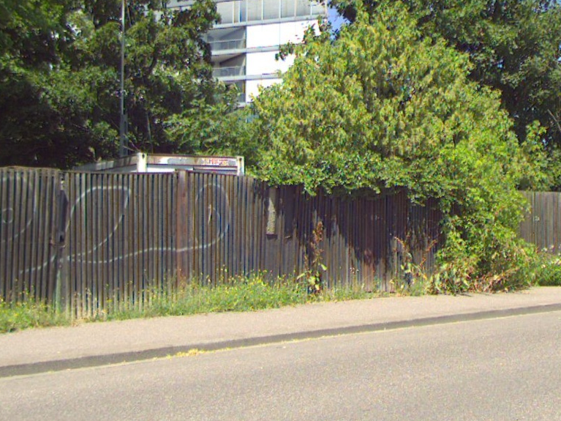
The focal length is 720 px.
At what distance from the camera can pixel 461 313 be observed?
11.2 metres

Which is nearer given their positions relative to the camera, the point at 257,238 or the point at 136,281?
the point at 136,281

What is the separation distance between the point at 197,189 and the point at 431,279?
4.94 m

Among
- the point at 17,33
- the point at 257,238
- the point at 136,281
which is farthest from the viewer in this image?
the point at 17,33

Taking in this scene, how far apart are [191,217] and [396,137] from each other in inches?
255

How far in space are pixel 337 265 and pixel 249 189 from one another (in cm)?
239

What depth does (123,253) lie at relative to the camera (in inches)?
414

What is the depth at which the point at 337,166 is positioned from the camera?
12.7m

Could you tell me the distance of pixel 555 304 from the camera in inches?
496

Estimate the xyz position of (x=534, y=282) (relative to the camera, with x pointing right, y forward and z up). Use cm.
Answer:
(520, 1486, -143)

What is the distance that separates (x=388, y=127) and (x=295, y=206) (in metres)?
4.51

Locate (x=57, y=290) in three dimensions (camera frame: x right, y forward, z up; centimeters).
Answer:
(-307, 987, -106)

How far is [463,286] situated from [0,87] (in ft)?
65.1

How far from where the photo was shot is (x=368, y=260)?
44.8 feet

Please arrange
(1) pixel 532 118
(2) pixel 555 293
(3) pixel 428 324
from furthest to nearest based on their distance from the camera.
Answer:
(1) pixel 532 118 → (2) pixel 555 293 → (3) pixel 428 324

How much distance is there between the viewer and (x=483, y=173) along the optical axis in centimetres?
1539

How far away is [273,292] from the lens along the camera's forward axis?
11525 mm

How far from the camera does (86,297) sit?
10.0 m

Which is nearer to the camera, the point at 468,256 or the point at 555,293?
the point at 555,293

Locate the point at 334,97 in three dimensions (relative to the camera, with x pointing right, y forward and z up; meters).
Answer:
(1.23, 16.44, 2.50)

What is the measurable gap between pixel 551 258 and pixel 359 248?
217 inches

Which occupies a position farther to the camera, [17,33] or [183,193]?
[17,33]

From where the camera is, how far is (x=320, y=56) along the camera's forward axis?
17282mm
